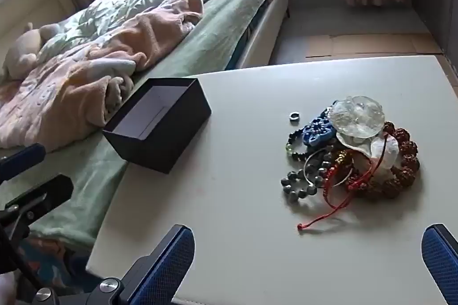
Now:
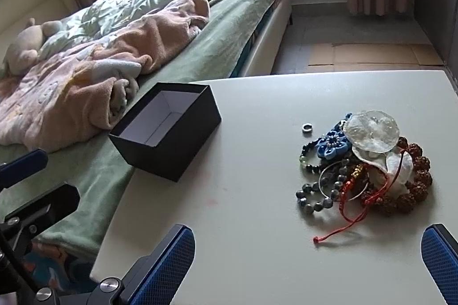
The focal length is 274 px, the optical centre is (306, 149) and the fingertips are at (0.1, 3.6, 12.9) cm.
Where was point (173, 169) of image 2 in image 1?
[164, 162]
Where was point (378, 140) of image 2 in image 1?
[363, 125]
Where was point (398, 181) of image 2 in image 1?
[382, 166]
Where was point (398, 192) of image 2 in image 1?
[384, 177]
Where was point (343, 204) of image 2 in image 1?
[327, 190]
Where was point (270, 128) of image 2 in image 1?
[258, 118]
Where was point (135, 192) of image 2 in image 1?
[129, 185]
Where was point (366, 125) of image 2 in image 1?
[352, 111]
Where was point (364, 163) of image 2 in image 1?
[348, 149]
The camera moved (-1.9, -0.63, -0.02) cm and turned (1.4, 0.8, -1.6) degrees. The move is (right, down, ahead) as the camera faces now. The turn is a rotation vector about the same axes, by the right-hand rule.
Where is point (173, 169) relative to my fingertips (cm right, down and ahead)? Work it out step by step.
In image 1: (164, 162)
Lens distortion: too large to triangulate
Estimated depth: about 28.8 cm
Right of the camera: about -15.3 cm
Down from the camera: about 2.3 cm
Offset = (right, down, depth) - fingertips = (-15.3, 2.3, 28.8) - (0.1, 3.6, 12.9) = (-15.4, -1.3, 15.9) cm
Would the fingertips close on that exact spot? no
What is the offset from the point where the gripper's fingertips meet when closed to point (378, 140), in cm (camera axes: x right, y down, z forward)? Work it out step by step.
In image 1: (363, 125)
Lens distortion: small
Corrected for the turn = (363, 125) rotated by (-1.4, -0.8, 1.6) degrees = (359, 133)
Parallax in x = 359 - 378 = -19 px
Pixels from centre = 359 - 306 = 53 px
Depth = (focal length * move right - pixels from centre * move ahead) / parallax = (274 * (-1.9) - 53 * (-0.02)) / (-19) = (-520.6 - (-1.06)) / (-19) = -519.54 / (-19) = 27.3 cm
Right of the camera = (x - centre x) * depth / focal length = (378 - 306) * 27.3 / 274 = 7.2 cm
Down from the camera = (y - centre y) * depth / focal length = (140 - 149) * 27.3 / 274 = -0.9 cm
Offset = (right, down, depth) - fingertips = (7.2, -0.9, 27.3) - (0.1, 3.6, 12.9) = (7.1, -4.5, 14.4) cm
Would the fingertips close on that exact spot? no
